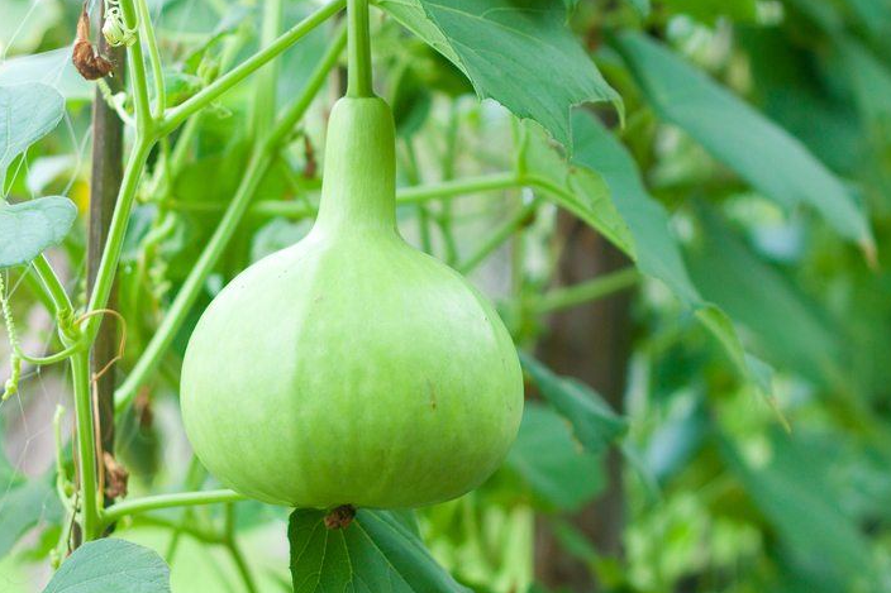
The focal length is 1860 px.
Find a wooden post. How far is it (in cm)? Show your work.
Position in the image: (598, 368)
Endpoints: (579, 592), (590, 228)
Size in the image = sqrt((590 - 579)**2 + (592 - 228)**2) = 364 px
True size ~ 30.0 cm
Depth = focal length * true size / size in the image = 1860 * 30.0 / 364 = 153.3 cm
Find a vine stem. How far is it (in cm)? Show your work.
Position in the image: (225, 230)
Endpoints: (119, 409), (343, 33)
Size in the image = sqrt((343 - 119)**2 + (409 - 33)**2) = 438 px
True size ~ 21.7 cm
Depth = focal length * true size / size in the image = 1860 * 21.7 / 438 = 92.2 cm
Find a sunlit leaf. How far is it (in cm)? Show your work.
Position in the image: (742, 137)
Endpoints: (618, 38), (873, 248)
Size in the image = sqrt((873 - 618)**2 + (248 - 38)**2) = 330 px
True size ~ 21.0 cm
Depth = focal length * true size / size in the image = 1860 * 21.0 / 330 = 118.4 cm
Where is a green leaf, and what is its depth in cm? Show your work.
Position in the image: (634, 226)
Endpoints: (528, 128), (784, 421)
Size in the image = sqrt((784 - 528)**2 + (421 - 128)**2) = 389 px
True size ~ 20.6 cm
Depth = focal length * true size / size in the image = 1860 * 20.6 / 389 = 98.5 cm
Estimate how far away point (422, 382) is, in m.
0.737
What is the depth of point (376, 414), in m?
0.734
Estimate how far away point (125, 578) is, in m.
0.765
